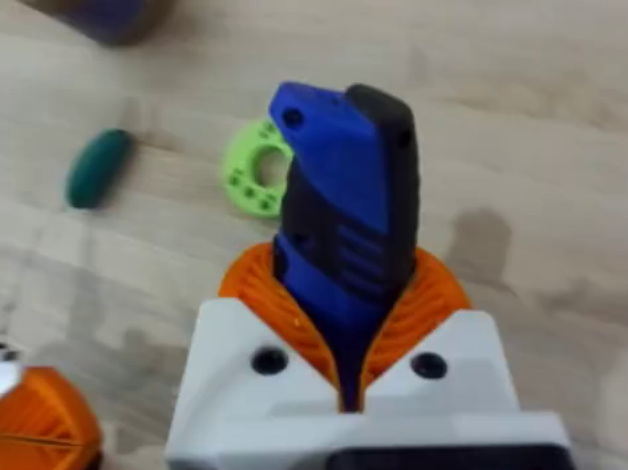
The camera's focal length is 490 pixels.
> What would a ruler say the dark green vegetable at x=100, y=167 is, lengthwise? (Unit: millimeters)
89 mm
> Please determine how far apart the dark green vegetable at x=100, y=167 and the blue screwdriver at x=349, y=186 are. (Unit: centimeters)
39.5 cm
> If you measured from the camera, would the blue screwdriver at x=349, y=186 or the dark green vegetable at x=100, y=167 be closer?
The blue screwdriver
